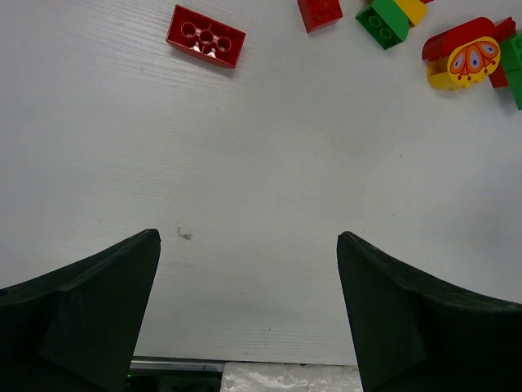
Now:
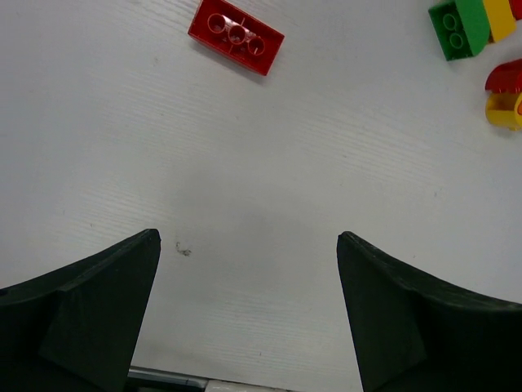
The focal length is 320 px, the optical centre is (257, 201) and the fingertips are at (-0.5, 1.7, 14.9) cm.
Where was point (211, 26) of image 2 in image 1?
[184, 33]
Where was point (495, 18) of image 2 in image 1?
[408, 8]
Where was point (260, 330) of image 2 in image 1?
[266, 305]
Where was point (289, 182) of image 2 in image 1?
[270, 160]
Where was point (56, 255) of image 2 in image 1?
[68, 253]
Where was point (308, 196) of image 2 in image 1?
[290, 171]
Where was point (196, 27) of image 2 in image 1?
[172, 34]
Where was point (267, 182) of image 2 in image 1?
[251, 163]
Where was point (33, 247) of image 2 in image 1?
[48, 249]
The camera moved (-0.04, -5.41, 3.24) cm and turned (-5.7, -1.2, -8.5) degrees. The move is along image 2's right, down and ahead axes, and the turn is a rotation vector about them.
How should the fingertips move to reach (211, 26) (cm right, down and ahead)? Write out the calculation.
Match in image 1: (184, 33)
Lens distortion: small
With the camera's turn undone = (184, 33) rotated by (5.7, 1.2, 8.5) degrees = (216, -18)
Disparity in y = -18 - 26 = -44 px
Pixels from centre = -18 - 201 = -219 px
Depth = (focal length · move down - pixels from centre · move ahead) / disparity = (320 · (-5.41) - (-219) · 3.24) / (-44) = (-1731.2 - (-709.56)) / (-44) = -1021.64 / (-44) = 23.2 cm
Right of the camera = (x - centre x) · depth / focal length = (211 - 257) · 23.2 / 320 = -3.3 cm
Down from the camera = (y - centre y) · depth / focal length = (26 - 201) · 23.2 / 320 = -12.7 cm
Offset = (right, down, depth) - fingertips = (-3.3, -12.7, 23.2) - (-0.5, 1.7, 14.9) = (-2.8, -14.4, 8.3) cm
Is that point where the fingertips would close? no
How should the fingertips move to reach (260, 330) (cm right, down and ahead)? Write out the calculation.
Match in image 1: (266, 305)
Lens distortion: small
With the camera's turn undone = (266, 305) rotated by (5.7, 1.2, 8.5) degrees = (260, 272)
Disparity in y = 272 - 330 = -58 px
Pixels from centre = 272 - 201 = 71 px
Depth = (focal length · move down - pixels from centre · move ahead) / disparity = (320 · (-5.41) - 71 · 3.24) / (-58) = (-1731.2 - 230.04) / (-58) = -1961.24 / (-58) = 33.8 cm
Right of the camera = (x - centre x) · depth / focal length = (260 - 257) · 33.8 / 320 = 0.3 cm
Down from the camera = (y - centre y) · depth / focal length = (330 - 201) · 33.8 / 320 = 13.6 cm
Offset = (right, down, depth) - fingertips = (0.3, 13.6, 33.8) - (-0.5, 1.7, 14.9) = (0.8, 11.9, 18.9) cm
Is that point where the fingertips would close? no
